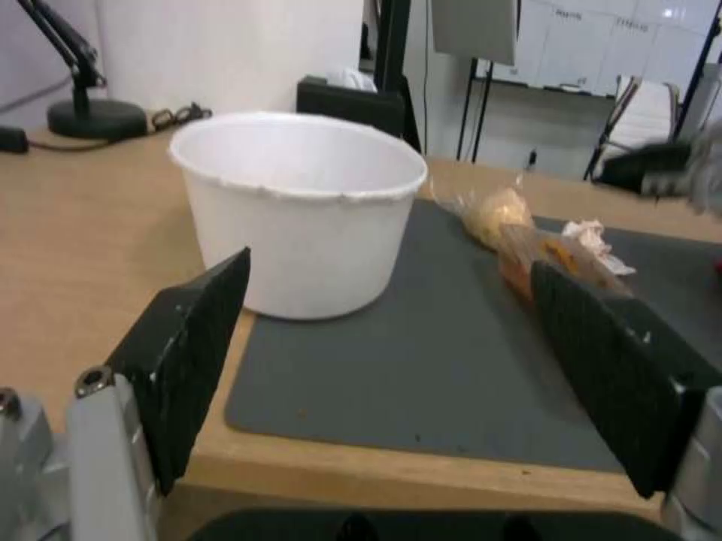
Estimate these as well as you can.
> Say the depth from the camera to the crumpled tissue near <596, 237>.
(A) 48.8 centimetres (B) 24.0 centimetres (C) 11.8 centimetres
(A)
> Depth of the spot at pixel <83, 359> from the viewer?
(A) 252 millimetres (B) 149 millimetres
(A)
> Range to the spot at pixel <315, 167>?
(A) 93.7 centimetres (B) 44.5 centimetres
(B)
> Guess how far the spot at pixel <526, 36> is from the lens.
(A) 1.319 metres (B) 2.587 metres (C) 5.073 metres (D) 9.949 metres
(B)
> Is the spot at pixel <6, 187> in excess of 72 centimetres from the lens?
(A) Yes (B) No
(B)
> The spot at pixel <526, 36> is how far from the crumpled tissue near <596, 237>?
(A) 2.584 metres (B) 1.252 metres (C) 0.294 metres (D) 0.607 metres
(A)
